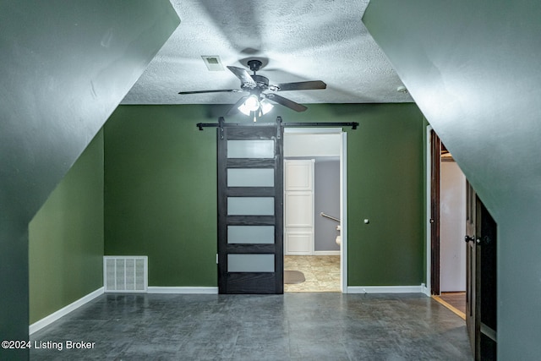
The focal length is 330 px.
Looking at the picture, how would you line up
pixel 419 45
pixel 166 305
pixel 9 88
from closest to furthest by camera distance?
pixel 9 88 < pixel 419 45 < pixel 166 305

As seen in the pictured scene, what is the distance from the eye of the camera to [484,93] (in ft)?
4.04

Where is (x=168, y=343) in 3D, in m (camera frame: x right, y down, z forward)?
(-0.90, 1.45, 2.92)

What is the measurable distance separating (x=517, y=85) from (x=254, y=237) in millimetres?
3682

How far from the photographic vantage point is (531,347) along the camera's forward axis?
1.16 metres

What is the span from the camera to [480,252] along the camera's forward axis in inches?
102

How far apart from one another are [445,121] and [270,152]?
2.97 m

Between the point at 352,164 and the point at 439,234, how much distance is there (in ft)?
4.67

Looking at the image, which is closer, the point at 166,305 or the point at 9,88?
the point at 9,88

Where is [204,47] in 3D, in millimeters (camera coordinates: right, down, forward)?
(-551, -1101, 2730)

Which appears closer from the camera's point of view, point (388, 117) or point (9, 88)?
point (9, 88)

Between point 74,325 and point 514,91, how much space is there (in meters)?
3.96

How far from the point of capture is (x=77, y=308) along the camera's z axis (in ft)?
12.6

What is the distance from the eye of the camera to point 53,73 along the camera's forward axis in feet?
4.09

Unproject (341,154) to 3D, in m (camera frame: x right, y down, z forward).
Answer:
(0.98, -0.36, 4.52)

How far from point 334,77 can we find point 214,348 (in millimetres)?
2841

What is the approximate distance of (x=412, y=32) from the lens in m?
1.73

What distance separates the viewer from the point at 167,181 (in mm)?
4469

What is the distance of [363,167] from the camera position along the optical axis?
4.46 m

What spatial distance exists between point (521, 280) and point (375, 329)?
7.50 ft

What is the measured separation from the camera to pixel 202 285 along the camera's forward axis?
174 inches

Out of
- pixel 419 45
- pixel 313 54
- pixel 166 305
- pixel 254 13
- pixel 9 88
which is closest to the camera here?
pixel 9 88

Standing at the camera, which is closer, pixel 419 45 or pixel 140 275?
pixel 419 45
